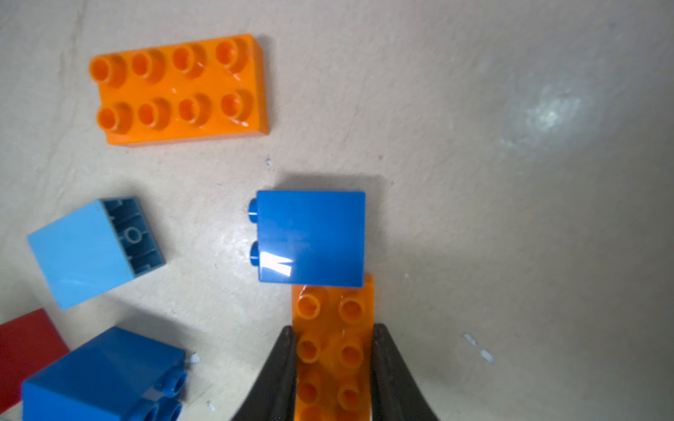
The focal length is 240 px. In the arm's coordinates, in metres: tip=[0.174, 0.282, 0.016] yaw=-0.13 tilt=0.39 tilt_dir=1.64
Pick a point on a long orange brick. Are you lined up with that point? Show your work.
Long orange brick: pixel (332, 350)
Spot straight below the gripper: (334, 343)
Error right in the picture ≈ 0.000 m
Error up in the picture ≈ 0.002 m
Picture right, in the arm's axes = (cos(yaw), sin(yaw)) = (cos(-0.13), sin(-0.13)) = (0.992, -0.130)
Picture up, in the arm's axes = (-sin(yaw), cos(yaw)) = (0.130, 0.992)
Move = error right × picture right + error up × picture up = 0.000 × (0.992, -0.130) + 0.002 × (0.130, 0.992) = (0.000, 0.002) m
Goal = tip + move = (0.174, 0.282) + (0.000, 0.002) = (0.174, 0.284) m
Length of the move = √(0.000² + 0.002²) = 0.002 m
Lined up (within 0.02 m)? 0.002 < 0.02, so yes
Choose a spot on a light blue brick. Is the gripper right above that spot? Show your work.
Light blue brick: pixel (83, 251)
Spot straight below the gripper: (334, 343)
Error right in the picture ≈ -0.099 m
Error up in the picture ≈ 0.034 m
Picture right, in the arm's axes = (cos(yaw), sin(yaw)) = (cos(-0.13), sin(-0.13)) = (0.992, -0.130)
Picture up, in the arm's axes = (-sin(yaw), cos(yaw)) = (0.130, 0.992)
Move = error right × picture right + error up × picture up = -0.099 × (0.992, -0.130) + 0.034 × (0.130, 0.992) = (-0.094, 0.047) m
Goal = tip + move = (0.174, 0.282) + (-0.094, 0.047) = (0.080, 0.329) m
Length of the move = √((-0.094)² + 0.047²) = 0.105 m
Lined up (within 0.02 m)? 0.105 ≥ 0.02, so no
